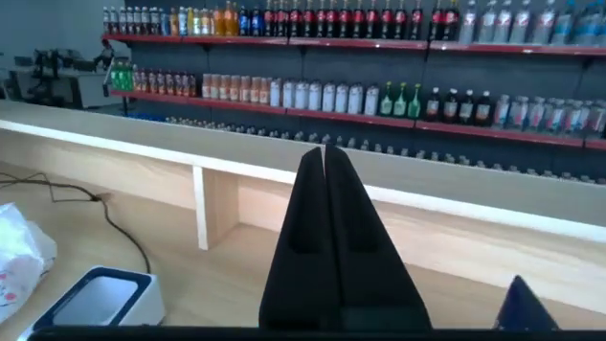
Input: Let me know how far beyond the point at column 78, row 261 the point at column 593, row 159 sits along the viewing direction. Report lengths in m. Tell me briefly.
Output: Looks like 1.04 m.
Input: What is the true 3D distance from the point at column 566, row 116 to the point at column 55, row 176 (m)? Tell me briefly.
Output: About 1.97 m apart.
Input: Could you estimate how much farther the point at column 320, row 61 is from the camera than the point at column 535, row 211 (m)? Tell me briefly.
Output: 1.66 m behind.
